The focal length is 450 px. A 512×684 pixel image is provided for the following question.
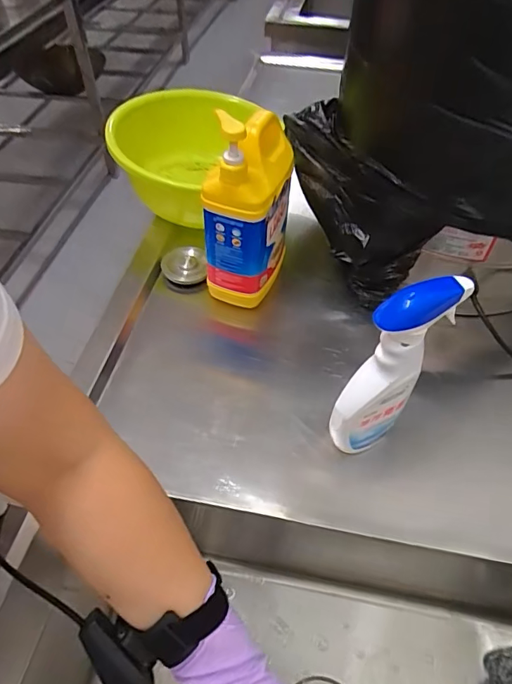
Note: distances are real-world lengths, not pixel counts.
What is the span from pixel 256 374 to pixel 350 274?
0.233 m

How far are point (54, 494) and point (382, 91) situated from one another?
0.722 m

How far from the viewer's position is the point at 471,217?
1.904 ft

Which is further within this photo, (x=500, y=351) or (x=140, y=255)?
(x=140, y=255)

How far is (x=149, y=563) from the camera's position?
0.324 meters

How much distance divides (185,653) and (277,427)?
28.6 cm

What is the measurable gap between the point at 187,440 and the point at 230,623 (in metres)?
0.253

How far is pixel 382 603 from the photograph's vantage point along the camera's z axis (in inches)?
26.27

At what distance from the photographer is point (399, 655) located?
638 mm

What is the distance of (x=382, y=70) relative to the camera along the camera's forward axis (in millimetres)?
660

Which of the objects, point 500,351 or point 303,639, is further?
point 500,351

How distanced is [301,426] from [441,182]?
0.355m

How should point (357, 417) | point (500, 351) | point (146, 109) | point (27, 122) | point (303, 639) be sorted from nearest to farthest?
point (357, 417)
point (303, 639)
point (500, 351)
point (146, 109)
point (27, 122)

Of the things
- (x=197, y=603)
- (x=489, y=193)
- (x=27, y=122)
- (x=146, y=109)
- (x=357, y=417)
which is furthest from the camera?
(x=27, y=122)

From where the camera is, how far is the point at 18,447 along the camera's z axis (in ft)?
0.954

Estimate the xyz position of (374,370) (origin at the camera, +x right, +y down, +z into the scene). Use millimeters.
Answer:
(123, 29, 467)

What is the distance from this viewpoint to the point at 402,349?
16.77 inches

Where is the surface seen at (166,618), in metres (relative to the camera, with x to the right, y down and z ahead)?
(-0.065, 0.200, 0.334)

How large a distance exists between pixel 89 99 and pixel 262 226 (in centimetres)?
218.7

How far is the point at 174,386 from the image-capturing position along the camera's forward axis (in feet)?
2.109

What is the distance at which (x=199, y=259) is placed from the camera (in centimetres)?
77.7

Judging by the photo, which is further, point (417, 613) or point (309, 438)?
point (417, 613)

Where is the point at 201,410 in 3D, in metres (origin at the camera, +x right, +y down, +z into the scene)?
(-0.073, 0.091, 0.612)
